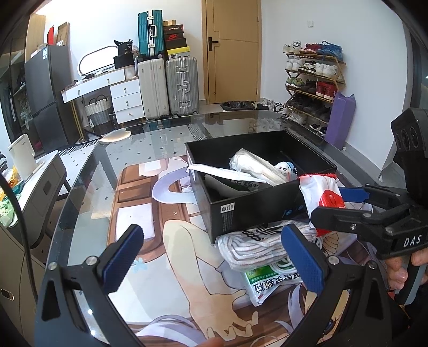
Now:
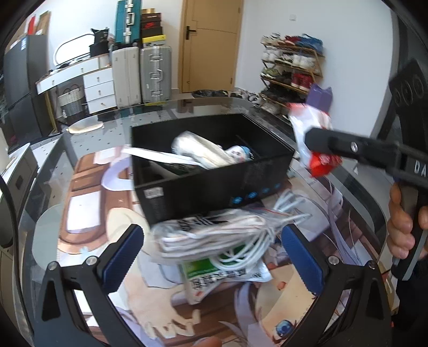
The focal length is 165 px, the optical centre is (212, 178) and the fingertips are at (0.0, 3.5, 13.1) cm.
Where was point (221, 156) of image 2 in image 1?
[276, 173]
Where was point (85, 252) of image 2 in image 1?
[140, 264]
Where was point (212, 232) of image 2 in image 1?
[278, 240]
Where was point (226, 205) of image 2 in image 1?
[280, 217]
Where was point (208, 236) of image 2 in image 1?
[275, 244]
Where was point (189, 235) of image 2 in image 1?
[260, 243]
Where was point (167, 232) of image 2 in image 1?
[238, 242]
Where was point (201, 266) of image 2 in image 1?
[263, 271]
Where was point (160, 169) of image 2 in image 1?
[215, 183]
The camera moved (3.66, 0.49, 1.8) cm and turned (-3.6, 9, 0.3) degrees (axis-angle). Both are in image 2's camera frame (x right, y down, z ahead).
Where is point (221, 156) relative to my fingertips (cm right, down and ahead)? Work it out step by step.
Match in image 1: (276, 173)
Lens distortion: too large to triangulate
Depth by eye: about 18.5 cm
Right of the camera = (x - centre x) * depth / focal length = (221 - 212) * 18.5 / 165 = 1.0 cm
Down from the camera = (y - centre y) * depth / focal length = (156 - 178) * 18.5 / 165 = -2.5 cm
Offset = (right, down, depth) - fingertips = (1.0, -2.5, 18.5) - (0.0, 3.5, 13.1) = (1.0, -6.0, 5.4) cm
Would the fingertips close on that exact spot? no
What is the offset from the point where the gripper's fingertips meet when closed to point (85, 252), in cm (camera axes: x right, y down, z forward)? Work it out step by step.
Match in image 1: (140, 264)
Lens distortion: too large to triangulate
Depth by eye: about 12.7 cm
Right of the camera: about -14.1 cm
Down from the camera: about 8.3 cm
Offset = (right, down, depth) - fingertips = (-14.1, 8.3, 12.7) - (0.0, 3.5, 13.1) = (-14.1, 4.8, -0.4) cm
Would the fingertips close on that exact spot? no
